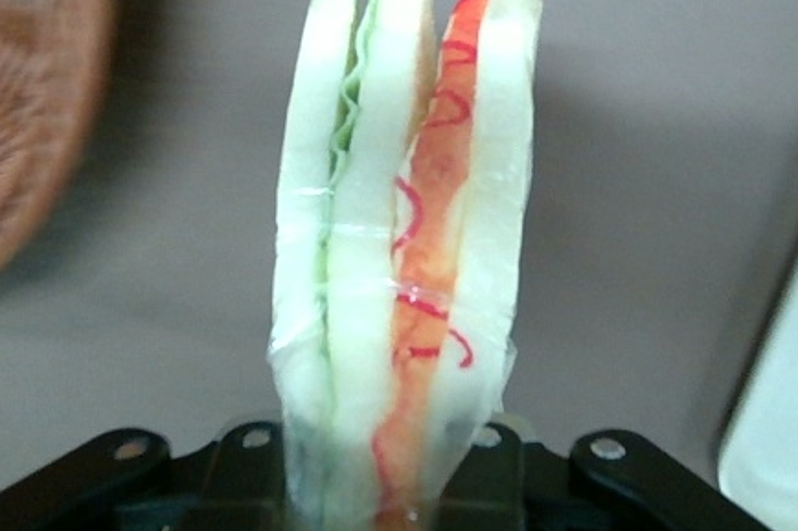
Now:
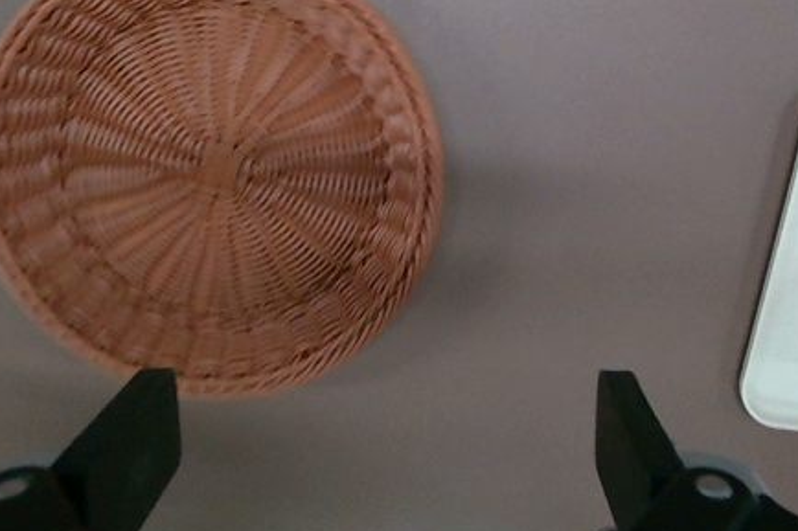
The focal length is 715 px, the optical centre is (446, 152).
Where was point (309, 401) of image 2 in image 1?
out of view
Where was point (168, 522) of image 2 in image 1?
out of view
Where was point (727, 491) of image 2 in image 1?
on the gripper
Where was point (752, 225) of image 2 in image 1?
[778, 157]
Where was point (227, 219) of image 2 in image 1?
out of view
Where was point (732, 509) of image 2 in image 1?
on the gripper
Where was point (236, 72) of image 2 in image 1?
out of view
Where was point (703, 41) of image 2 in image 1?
out of view
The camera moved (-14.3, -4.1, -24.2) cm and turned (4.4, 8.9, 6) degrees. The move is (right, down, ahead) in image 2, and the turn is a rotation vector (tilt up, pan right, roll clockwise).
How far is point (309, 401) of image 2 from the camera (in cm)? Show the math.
In image 1: out of view, so can't triangulate
Depth ≈ 52.7 cm
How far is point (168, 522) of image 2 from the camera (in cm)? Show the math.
In image 1: out of view, so can't triangulate
Depth ≈ 53.8 cm
